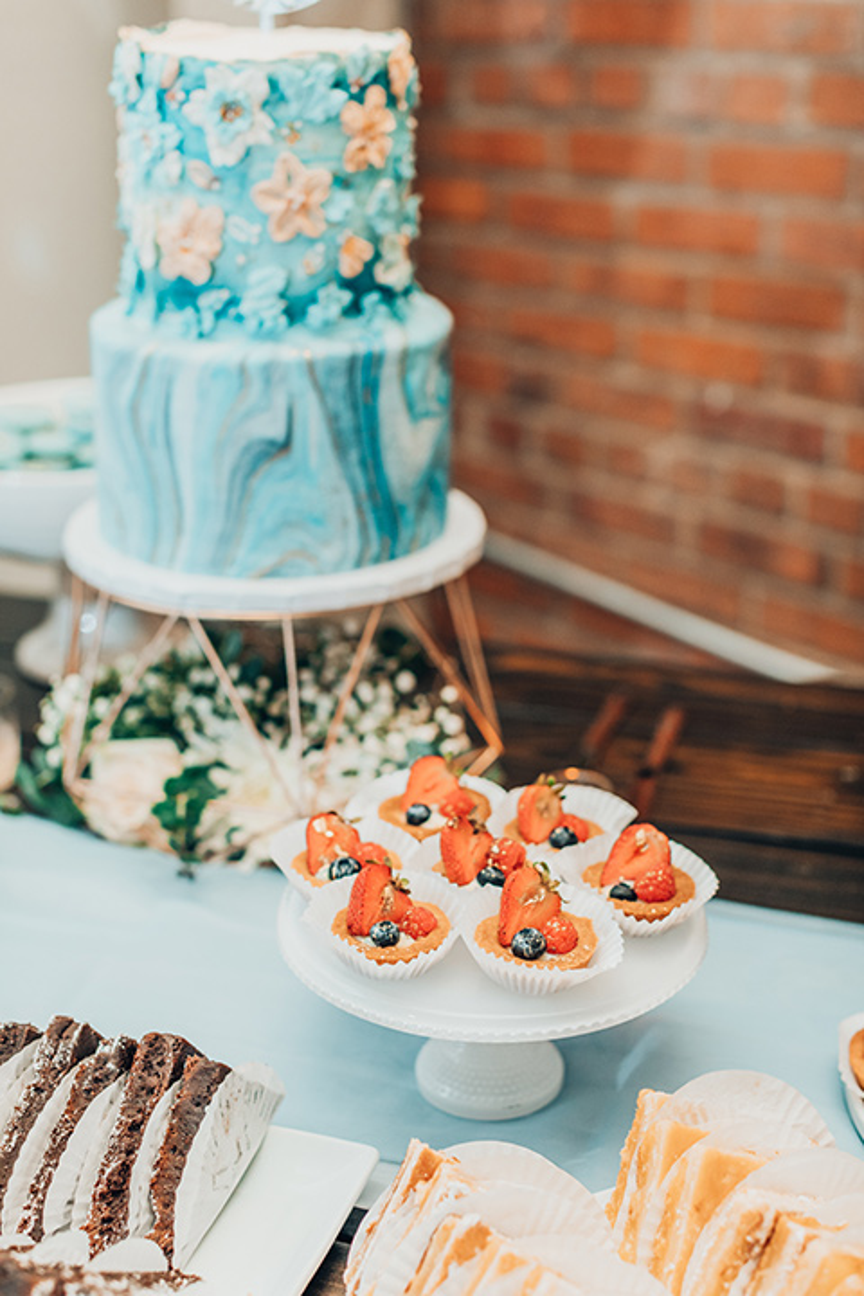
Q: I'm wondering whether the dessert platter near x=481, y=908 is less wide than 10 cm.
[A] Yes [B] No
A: [B]
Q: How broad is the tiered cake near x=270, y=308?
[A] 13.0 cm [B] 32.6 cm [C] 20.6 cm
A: [C]
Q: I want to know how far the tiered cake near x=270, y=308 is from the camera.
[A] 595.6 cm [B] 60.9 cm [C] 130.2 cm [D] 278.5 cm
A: [C]
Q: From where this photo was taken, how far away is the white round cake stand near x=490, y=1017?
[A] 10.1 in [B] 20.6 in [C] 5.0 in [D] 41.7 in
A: [D]
